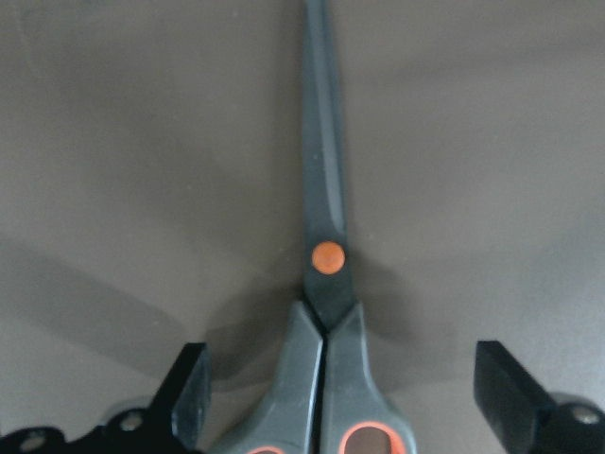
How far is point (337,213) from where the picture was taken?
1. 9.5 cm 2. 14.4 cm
2. 14.4 cm

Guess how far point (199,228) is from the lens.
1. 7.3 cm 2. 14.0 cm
2. 14.0 cm

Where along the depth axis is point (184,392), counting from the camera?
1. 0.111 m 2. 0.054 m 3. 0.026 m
1. 0.111 m

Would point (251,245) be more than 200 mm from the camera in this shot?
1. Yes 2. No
2. No

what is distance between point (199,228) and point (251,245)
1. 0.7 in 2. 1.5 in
1. 0.7 in

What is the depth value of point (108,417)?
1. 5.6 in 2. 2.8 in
1. 5.6 in

